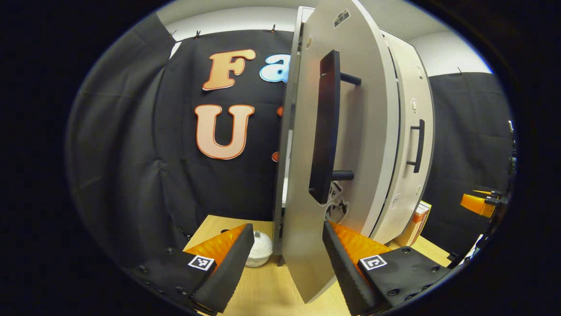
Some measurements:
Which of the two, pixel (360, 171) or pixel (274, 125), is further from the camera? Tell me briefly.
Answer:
My answer is pixel (274, 125).
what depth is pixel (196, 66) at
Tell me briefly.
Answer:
Looks like 0.632 meters.
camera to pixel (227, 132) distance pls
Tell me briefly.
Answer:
0.716 meters or so.
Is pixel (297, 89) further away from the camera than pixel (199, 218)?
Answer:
No
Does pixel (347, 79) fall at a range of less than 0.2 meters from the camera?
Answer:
Yes
